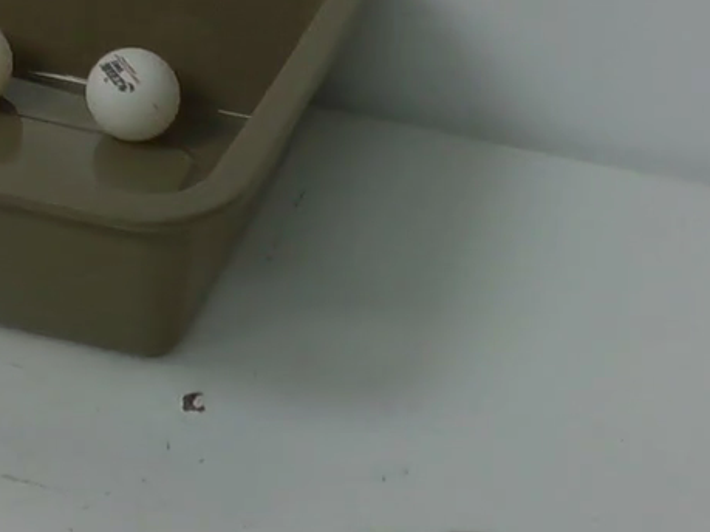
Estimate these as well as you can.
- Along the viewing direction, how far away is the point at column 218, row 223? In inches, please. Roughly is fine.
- ~19 in.
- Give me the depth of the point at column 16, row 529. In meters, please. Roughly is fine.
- ~0.45 m.
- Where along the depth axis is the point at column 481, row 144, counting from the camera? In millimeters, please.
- ~654 mm.
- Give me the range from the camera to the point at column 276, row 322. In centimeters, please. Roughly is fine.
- ~54 cm.
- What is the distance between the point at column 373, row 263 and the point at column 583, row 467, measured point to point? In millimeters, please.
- ~134 mm.
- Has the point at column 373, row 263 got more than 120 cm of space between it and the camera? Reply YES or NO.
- NO.
